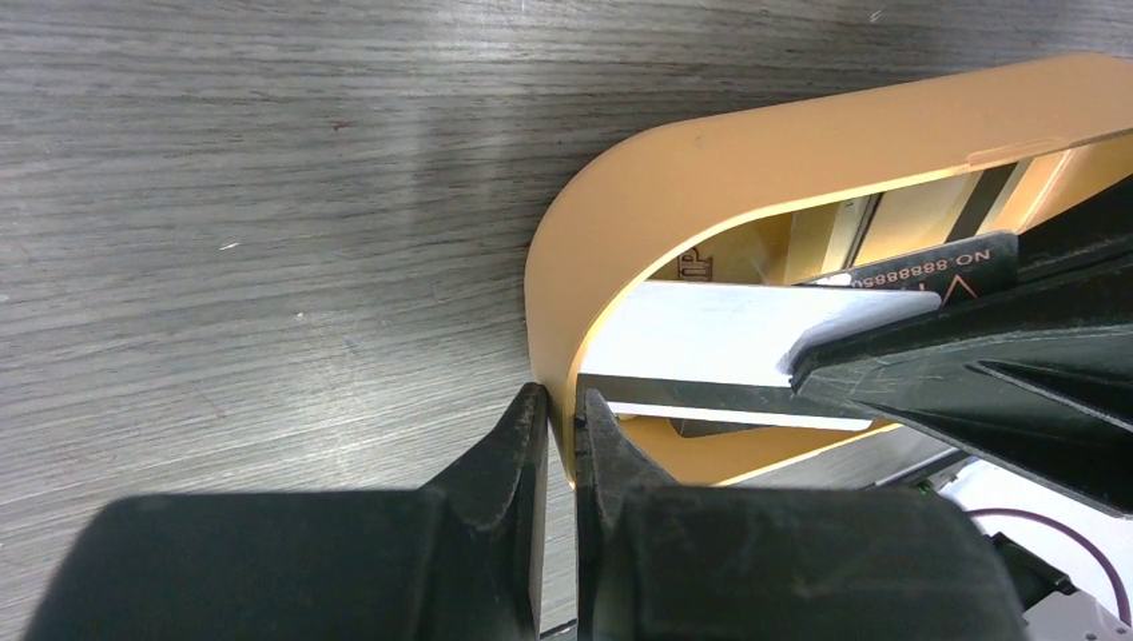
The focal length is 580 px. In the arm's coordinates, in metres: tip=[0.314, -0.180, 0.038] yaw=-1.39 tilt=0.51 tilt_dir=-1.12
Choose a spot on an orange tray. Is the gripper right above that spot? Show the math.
Orange tray: pixel (748, 160)
Going straight down, the gripper lands at: (520, 340)
Gap right in the picture ≈ 0.034 m
Gap up in the picture ≈ 0.064 m
Picture right, in the arm's axes = (cos(yaw), sin(yaw)) = (cos(-1.39), sin(-1.39)) = (0.180, -0.984)
Picture up, in the arm's axes = (-sin(yaw), cos(yaw)) = (0.984, 0.180)
Move = gap right × picture right + gap up × picture up = 0.034 × (0.180, -0.984) + 0.064 × (0.984, 0.180) = (0.069, -0.022) m
Target = tip + move = (0.314, -0.180) + (0.069, -0.022) = (0.383, -0.202) m
Length of the move = √(0.069² + (-0.022)²) = 0.072 m
Lined up (within 0.02 m)? 0.072 ≥ 0.02, so no
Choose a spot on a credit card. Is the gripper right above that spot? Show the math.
Credit card: pixel (708, 334)
Going straight down, the gripper lands at: (520, 340)
Gap right in the picture ≈ 0.039 m
Gap up in the picture ≈ 0.012 m
Picture right, in the arm's axes = (cos(yaw), sin(yaw)) = (cos(-1.39), sin(-1.39)) = (0.180, -0.984)
Picture up, in the arm's axes = (-sin(yaw), cos(yaw)) = (0.984, 0.180)
Move = gap right × picture right + gap up × picture up = 0.039 × (0.180, -0.984) + 0.012 × (0.984, 0.180) = (0.019, -0.036) m
Target = tip + move = (0.314, -0.180) + (0.019, -0.036) = (0.333, -0.216) m
Length of the move = √(0.019² + (-0.036)²) = 0.041 m
Lined up (within 0.02 m)? 0.041 ≥ 0.02, so no
